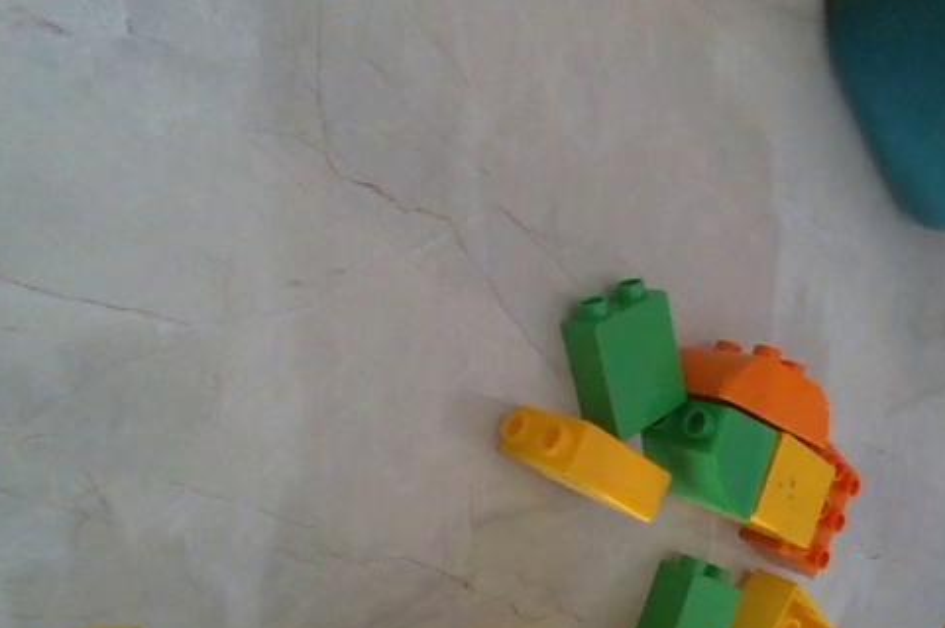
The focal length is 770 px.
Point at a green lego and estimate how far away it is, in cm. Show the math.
Pixel: (617, 336)
Opposite edges: (610, 297), (642, 431)
Apparent span = √((642 - 610)² + (431 - 297)²) = 138 px
Actual span ≈ 4.2 cm
Depth = focal length · actual span / apparent span = 770 · 4.2 / 138 = 23.4 cm
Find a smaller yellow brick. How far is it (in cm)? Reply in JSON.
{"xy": [570, 450], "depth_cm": 20.1}
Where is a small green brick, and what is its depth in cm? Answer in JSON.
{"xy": [714, 448], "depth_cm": 23.7}
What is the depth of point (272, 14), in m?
0.17
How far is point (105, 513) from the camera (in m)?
0.16
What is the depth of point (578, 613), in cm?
25.2
